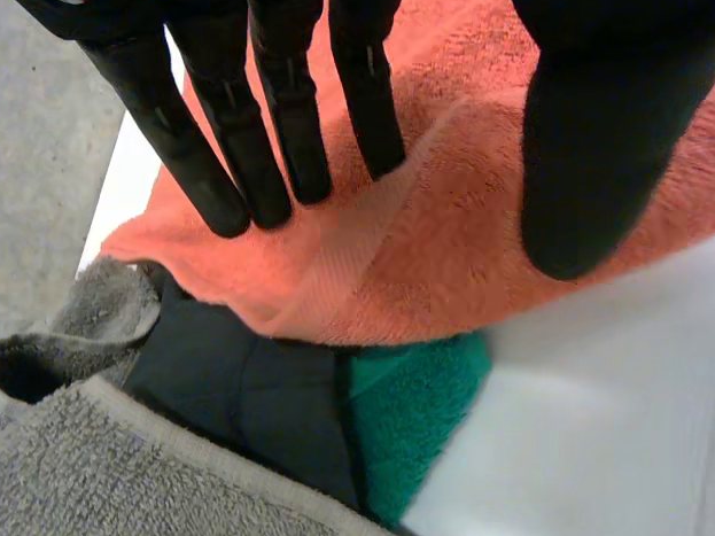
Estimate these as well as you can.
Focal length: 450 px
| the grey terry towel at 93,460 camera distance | 13.9 cm. |
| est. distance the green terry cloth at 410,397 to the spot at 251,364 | 5.7 cm. |
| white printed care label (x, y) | Not found. |
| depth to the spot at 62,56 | 46.0 cm. |
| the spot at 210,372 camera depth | 16.1 cm. |
